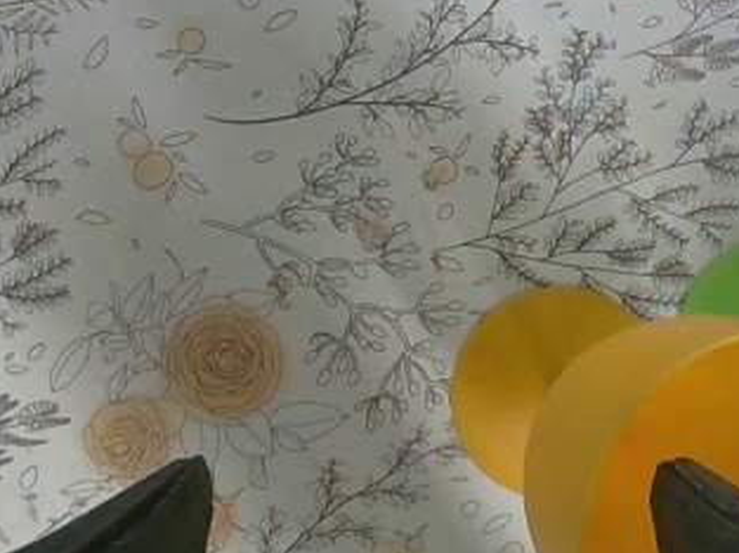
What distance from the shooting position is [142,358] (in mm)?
309

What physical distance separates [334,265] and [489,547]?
0.371 ft

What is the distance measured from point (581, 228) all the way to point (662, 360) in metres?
0.146

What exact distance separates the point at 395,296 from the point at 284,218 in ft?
0.146

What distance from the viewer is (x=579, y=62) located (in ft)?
1.026

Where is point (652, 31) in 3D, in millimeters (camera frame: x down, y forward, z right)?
(-82, 314, 96)

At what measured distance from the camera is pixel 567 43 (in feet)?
1.024

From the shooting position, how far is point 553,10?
1.021ft

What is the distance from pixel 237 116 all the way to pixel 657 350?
0.565ft

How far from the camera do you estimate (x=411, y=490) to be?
31.6 centimetres

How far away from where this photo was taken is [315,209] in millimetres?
310

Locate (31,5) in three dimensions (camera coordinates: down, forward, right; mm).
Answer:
(-83, 301, -104)

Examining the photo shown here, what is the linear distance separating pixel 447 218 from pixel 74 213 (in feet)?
0.395

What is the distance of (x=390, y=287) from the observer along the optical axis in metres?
0.312

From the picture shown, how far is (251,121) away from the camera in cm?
30.7

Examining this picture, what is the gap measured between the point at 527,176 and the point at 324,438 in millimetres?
112

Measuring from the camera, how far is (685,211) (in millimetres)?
318

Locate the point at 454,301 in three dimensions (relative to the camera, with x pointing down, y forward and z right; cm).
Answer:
(0.9, 31.4, 2.9)
